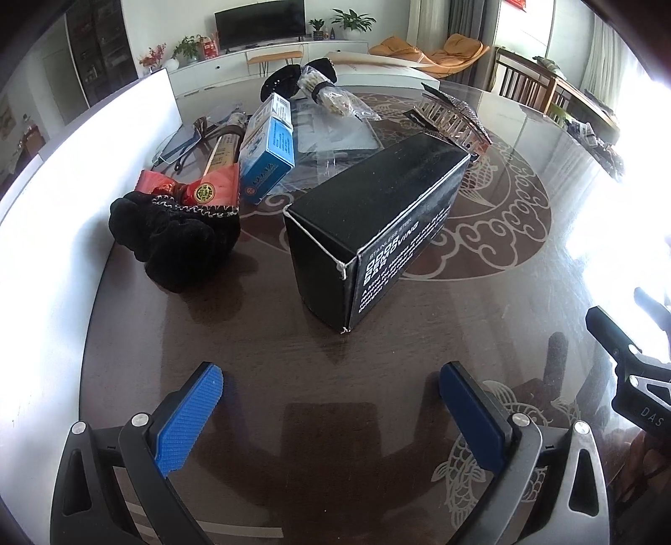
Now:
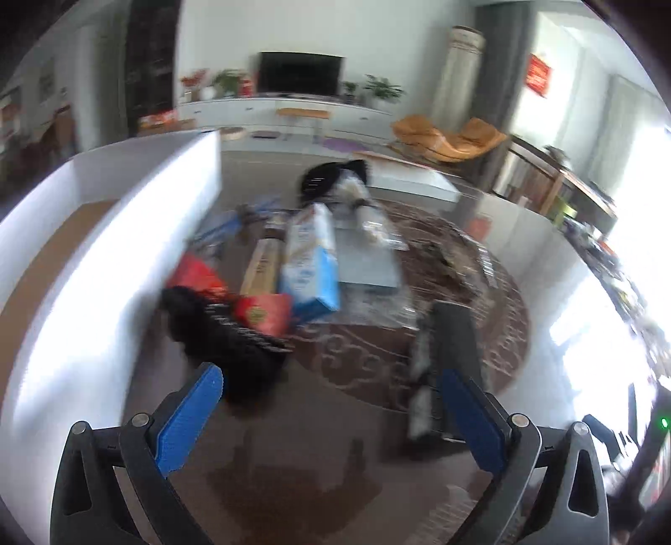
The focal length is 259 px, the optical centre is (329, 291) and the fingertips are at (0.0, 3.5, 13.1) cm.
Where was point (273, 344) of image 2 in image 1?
[220, 211]
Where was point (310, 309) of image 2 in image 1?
[264, 170]
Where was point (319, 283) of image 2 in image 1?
[269, 141]
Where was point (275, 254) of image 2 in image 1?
[232, 146]
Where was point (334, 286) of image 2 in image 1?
[290, 146]
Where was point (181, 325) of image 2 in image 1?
[123, 222]
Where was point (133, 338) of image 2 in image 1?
[91, 262]
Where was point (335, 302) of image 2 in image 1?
[286, 155]
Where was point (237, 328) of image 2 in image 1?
[182, 207]
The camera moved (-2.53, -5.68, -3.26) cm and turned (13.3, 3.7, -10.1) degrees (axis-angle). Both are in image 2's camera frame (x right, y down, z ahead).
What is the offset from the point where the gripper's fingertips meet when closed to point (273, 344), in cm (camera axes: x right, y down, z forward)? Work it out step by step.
Same point in image 1: (220, 211)
Lens distortion: too large to triangulate
Estimated depth: about 15.7 cm
Right of the camera = (x - centre x) * depth / focal length = (273 - 329) * 15.7 / 259 = -3.4 cm
Down from the camera = (y - centre y) * depth / focal length = (344 - 291) * 15.7 / 259 = 3.2 cm
Offset = (right, down, depth) - fingertips = (-3.4, 3.2, 15.7) - (0.0, 3.5, 13.1) = (-3.4, -0.3, 2.6) cm
Between the fingers? no
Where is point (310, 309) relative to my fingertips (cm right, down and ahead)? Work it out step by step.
Same point in image 1: (264, 170)
Lens distortion: too large to triangulate
Estimated depth: about 18.3 cm
Right of the camera = (x - centre x) * depth / focal length = (310 - 329) * 18.3 / 259 = -1.3 cm
Down from the camera = (y - centre y) * depth / focal length = (309 - 291) * 18.3 / 259 = 1.3 cm
Offset = (right, down, depth) - fingertips = (-1.3, 1.3, 18.3) - (0.0, 3.5, 13.1) = (-1.3, -2.2, 5.2) cm
Between the fingers? no
